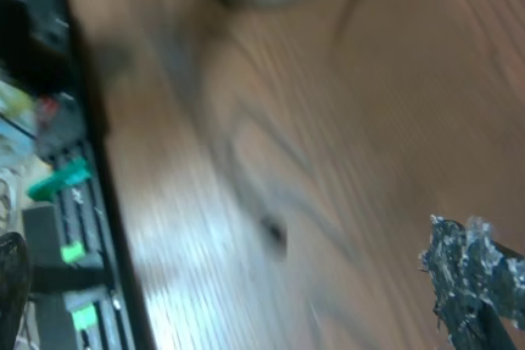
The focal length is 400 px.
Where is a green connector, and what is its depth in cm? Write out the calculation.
Position in the image: (73, 173)
Edges: (30, 197), (87, 165)
Span in the image = √((87 − 30)² + (197 − 165)²) = 65 px
Real span ≈ 7.3 cm
Distance = focal length × real span / span in the image = 400 × 7.3 / 65 = 44.9 cm
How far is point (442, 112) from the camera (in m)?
0.34
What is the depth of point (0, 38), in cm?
38.8
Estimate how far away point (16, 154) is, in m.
1.62
